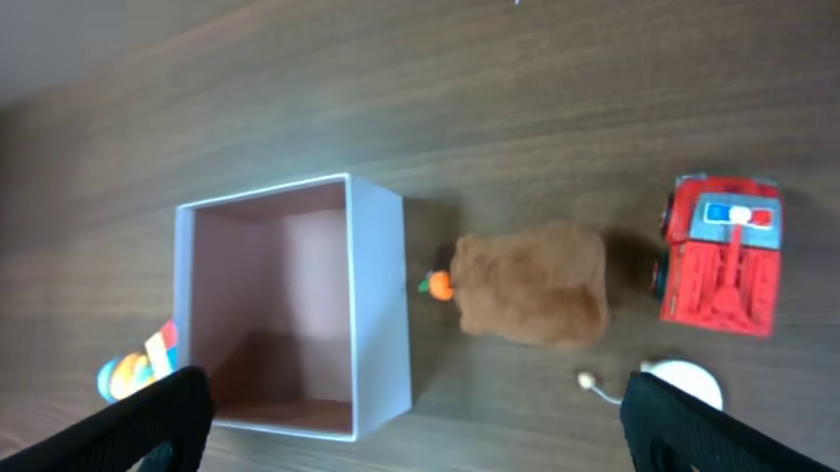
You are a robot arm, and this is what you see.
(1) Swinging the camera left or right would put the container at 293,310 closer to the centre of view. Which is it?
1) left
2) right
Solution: 1
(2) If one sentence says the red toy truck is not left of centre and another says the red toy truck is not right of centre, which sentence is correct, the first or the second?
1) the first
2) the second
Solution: 1
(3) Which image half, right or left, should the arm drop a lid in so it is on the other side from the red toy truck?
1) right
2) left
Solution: 2
